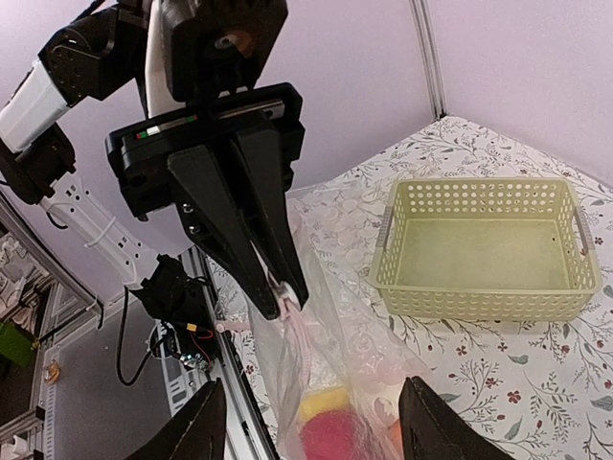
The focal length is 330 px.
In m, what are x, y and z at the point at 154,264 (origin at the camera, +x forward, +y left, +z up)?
(0.444, 0.225, -0.054)

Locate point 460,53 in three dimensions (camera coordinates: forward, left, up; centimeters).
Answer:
(63.8, -36.0, 41.3)

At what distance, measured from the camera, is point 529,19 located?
0.423 meters

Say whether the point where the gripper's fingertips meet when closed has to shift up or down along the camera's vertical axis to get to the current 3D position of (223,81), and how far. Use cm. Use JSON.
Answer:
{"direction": "up", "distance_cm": 10.4}

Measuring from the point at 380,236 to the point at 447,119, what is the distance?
20.06 inches

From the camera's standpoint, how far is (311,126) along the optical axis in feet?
2.304

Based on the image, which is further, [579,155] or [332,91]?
[332,91]

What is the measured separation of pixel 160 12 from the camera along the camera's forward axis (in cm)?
7.1

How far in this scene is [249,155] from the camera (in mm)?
137

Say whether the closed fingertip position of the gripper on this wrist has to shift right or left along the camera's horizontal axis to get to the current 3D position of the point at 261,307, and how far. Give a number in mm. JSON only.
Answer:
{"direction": "left", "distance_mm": 21}

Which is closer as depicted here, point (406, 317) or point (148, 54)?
point (148, 54)

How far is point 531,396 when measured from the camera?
0.285m

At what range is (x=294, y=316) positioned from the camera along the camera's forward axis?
131 mm

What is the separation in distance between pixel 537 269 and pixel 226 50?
0.487 metres

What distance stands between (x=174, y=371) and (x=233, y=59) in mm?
532

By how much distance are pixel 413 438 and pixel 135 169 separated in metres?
0.143

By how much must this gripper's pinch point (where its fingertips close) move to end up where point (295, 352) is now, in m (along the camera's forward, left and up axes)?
(0.038, 0.006, 0.000)

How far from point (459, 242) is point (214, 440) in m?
0.485

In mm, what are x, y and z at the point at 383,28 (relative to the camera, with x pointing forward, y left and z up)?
(649, -177, 464)

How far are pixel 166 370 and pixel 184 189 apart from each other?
0.489 metres

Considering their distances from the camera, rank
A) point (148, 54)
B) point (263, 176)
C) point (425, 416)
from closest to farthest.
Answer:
point (425, 416), point (148, 54), point (263, 176)

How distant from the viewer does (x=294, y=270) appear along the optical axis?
136 millimetres

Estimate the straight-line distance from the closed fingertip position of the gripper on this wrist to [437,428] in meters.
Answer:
0.043

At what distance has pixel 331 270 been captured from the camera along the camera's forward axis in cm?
53.6

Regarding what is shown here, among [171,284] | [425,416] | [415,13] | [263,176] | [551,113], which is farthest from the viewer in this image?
[415,13]

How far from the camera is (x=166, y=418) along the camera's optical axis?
42.2 cm

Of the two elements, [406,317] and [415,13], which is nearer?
[406,317]
